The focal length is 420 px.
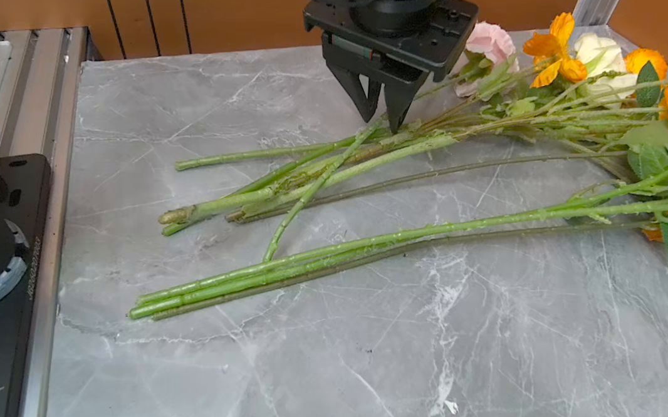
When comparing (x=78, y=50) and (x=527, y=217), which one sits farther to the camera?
(x=78, y=50)

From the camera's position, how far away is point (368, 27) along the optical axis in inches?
10.21

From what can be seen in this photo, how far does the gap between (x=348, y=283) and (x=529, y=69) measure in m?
0.301

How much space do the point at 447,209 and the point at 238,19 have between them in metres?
0.353

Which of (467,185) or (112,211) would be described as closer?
(112,211)

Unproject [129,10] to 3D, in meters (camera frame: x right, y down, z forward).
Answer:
(-0.224, -0.205, 0.488)

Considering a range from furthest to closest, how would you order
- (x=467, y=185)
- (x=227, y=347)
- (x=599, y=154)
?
1. (x=599, y=154)
2. (x=467, y=185)
3. (x=227, y=347)

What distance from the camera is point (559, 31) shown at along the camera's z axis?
40.9cm

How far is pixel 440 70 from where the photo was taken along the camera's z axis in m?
0.250

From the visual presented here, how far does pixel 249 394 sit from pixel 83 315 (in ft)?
0.357

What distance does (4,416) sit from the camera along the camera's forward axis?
0.208 metres

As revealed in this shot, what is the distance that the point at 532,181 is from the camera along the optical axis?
0.361 meters

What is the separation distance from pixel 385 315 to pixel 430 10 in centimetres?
17.8

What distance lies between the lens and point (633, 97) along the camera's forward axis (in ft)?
1.311

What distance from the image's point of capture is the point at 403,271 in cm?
28.6

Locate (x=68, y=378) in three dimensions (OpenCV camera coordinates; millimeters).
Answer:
(-137, 83, 229)

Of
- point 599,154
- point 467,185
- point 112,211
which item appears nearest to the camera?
point 112,211

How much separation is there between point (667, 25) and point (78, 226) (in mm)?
756

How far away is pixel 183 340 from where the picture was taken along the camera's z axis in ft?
0.806

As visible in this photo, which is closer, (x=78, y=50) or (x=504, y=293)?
(x=504, y=293)

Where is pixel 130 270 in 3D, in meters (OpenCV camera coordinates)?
(-0.127, 0.037, 0.275)

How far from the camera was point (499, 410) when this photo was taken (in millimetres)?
227

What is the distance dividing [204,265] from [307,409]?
4.40 inches
